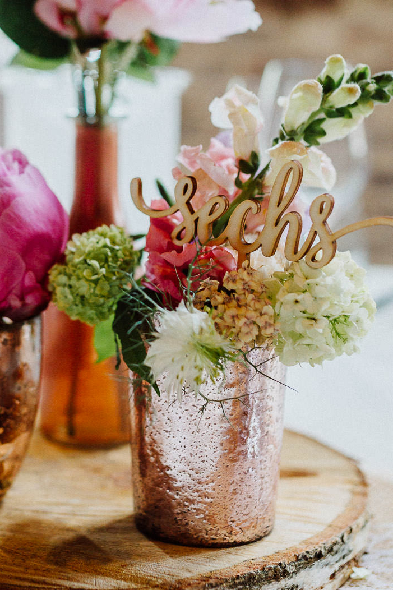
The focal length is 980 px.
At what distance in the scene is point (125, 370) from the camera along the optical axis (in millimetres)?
713

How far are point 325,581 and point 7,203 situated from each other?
29cm

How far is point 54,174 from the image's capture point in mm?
940

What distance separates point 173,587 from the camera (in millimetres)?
548

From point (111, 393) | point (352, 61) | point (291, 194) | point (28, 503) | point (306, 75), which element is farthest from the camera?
point (352, 61)

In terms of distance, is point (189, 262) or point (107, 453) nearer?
point (189, 262)

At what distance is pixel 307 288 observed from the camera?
54cm

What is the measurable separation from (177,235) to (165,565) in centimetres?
19

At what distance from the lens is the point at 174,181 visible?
0.61 metres

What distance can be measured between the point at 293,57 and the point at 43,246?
7.76ft

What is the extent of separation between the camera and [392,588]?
63 centimetres

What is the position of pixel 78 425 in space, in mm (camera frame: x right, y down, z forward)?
(-94, 103, 793)

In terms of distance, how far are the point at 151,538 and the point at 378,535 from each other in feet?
0.56

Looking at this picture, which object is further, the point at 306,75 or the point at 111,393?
the point at 306,75

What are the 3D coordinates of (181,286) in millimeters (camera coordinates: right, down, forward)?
(-8, -5, 556)

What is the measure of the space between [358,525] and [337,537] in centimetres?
3

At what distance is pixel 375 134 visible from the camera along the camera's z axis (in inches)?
111

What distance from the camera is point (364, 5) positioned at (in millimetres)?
2744

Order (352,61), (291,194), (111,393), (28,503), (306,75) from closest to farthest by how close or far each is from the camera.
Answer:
(291,194), (28,503), (111,393), (306,75), (352,61)

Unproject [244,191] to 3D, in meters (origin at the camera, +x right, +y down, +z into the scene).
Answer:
(0.03, -0.06, 0.57)

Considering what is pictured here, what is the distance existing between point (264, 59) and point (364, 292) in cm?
247

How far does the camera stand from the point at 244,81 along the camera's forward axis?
2.02m
